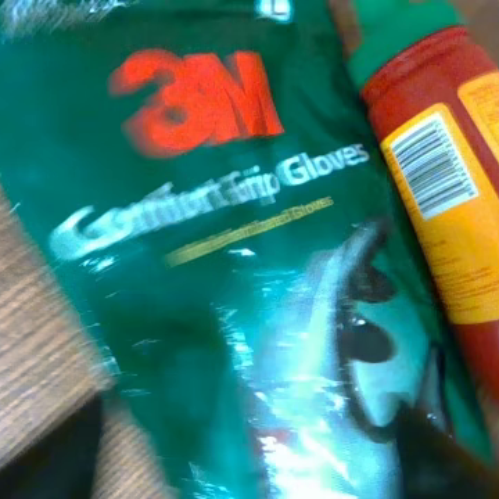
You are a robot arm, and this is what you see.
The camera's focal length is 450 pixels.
### From the end effector's own viewpoint, up or down to point at the green packet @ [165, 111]?
Up

### Is the green cap less than 9.6 cm from where the fingers end?
No

### In order to align with the green packet, should the arm translate left or right?
Left

### what's the forward distance to the green packet from the fingertips along the approach axis
About 9.1 cm

